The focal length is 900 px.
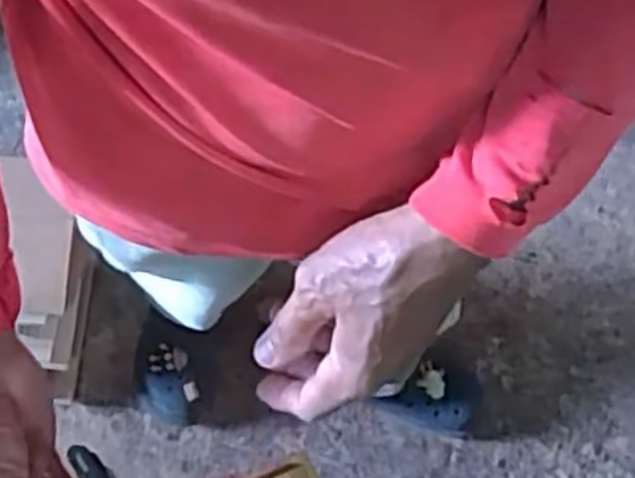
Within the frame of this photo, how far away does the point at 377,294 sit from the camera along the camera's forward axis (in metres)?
0.430

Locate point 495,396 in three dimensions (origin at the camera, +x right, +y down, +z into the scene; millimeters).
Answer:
(277, 246, 1427)

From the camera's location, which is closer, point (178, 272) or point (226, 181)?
point (226, 181)

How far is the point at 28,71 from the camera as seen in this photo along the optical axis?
0.451 m

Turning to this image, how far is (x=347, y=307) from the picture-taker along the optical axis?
43.6cm

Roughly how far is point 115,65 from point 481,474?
1142 mm

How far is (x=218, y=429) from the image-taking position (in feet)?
4.361

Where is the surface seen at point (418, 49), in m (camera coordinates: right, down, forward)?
(0.039, -0.075, 0.357)

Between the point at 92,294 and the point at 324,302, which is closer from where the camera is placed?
the point at 324,302

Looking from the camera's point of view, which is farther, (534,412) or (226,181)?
(534,412)

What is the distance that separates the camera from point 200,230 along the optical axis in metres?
0.539

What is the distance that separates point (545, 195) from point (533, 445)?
108.6 cm

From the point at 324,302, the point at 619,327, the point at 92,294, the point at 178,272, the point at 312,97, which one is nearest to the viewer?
the point at 312,97

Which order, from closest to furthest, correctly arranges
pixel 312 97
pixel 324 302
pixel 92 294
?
pixel 312 97 < pixel 324 302 < pixel 92 294

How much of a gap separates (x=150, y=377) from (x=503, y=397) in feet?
1.801

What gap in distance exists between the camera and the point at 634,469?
4.678ft

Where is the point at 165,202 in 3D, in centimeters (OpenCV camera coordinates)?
(-8.7, -2.1, 50.5)

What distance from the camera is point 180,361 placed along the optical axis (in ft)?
4.237

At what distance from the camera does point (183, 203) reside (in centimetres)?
50.1

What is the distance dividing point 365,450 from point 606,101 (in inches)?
41.02

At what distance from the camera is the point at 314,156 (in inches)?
16.30

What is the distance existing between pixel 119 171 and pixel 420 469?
1.004 m
